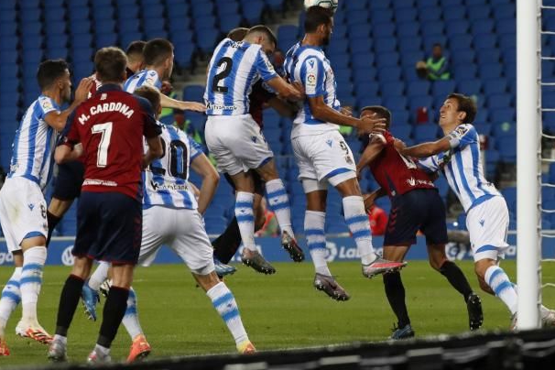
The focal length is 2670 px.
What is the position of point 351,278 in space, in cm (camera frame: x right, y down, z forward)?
(94, 120, 3405)

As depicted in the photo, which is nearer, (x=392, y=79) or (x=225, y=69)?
(x=225, y=69)

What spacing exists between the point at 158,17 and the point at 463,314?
31.7 meters

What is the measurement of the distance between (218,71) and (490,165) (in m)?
24.9

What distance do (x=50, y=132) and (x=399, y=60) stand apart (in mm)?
31985

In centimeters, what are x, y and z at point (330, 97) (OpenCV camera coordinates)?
(39, -64, 1954)

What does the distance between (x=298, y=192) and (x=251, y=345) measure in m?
29.4

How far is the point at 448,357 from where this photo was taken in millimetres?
8993

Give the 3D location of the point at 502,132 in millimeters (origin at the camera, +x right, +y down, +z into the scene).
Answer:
(3915, -917, 46370)

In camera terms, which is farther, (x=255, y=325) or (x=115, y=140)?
(x=255, y=325)

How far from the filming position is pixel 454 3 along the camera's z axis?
5262 cm

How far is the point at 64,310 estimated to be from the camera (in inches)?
624

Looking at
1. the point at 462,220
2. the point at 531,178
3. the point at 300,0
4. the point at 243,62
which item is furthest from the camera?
the point at 300,0

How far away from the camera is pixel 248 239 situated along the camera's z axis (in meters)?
20.2

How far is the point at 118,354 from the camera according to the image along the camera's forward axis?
58.8 feet

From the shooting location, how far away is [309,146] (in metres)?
19.7

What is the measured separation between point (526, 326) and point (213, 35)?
1548 inches

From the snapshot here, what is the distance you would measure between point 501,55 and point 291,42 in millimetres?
4194

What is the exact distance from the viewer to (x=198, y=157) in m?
21.3

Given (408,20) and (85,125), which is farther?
(408,20)

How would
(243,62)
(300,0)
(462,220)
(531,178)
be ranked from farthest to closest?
(300,0), (462,220), (243,62), (531,178)

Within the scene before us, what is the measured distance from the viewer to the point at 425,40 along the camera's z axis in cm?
5167

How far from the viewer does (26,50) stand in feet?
177
